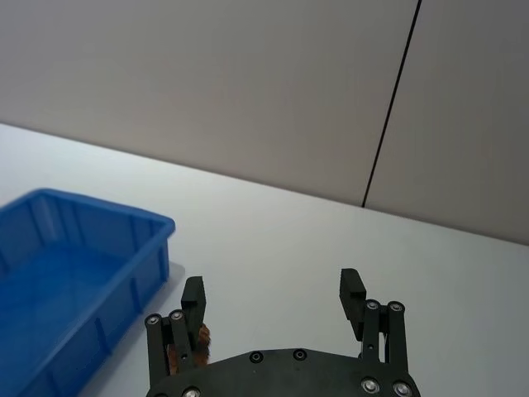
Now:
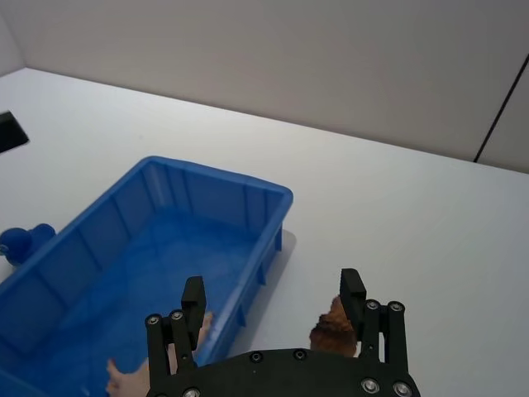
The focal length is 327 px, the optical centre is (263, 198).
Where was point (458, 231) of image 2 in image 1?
[337, 264]
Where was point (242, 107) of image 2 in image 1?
[159, 155]
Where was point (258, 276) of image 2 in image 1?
[134, 302]
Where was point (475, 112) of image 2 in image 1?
[355, 163]
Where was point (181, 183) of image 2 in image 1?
[72, 215]
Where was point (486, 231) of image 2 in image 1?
[362, 264]
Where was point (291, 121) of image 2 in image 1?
[204, 169]
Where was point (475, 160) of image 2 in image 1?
[363, 205]
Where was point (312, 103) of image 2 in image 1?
[221, 153]
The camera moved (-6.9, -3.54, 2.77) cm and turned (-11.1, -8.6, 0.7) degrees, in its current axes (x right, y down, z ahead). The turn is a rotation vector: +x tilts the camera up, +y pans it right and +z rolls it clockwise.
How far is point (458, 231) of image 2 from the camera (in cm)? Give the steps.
Same point in image 1: (337, 264)
Lens distortion: small
Corrected for the turn = (337, 264) rotated by (11.1, 8.6, -0.7) degrees = (389, 200)
Shift in x = 389 - 458 = -69 px
Pixels from centre = 389 - 263 = 126 px
Depth = (focal length × move right - pixels from centre × move ahead) / shift = (327 × (-6.9) - 126 × 2.77) / (-69) = (-2256.3 - 349.02) / (-69) = -2605.32 / (-69) = 37.8 cm
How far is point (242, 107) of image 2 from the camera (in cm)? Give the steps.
Same point in image 1: (159, 155)
Lens distortion: small
Corrected for the turn = (159, 155) rotated by (11.1, 8.6, -0.7) degrees = (207, 92)
Shift in x = 207 - 242 = -35 px
Pixels from centre = 207 - 263 = -56 px
Depth = (focal length × move right - pixels from centre × move ahead) / shift = (327 × (-6.9) - (-56) × 2.77) / (-35) = (-2256.3 - (-155.12)) / (-35) = -2101.18 / (-35) = 60.0 cm
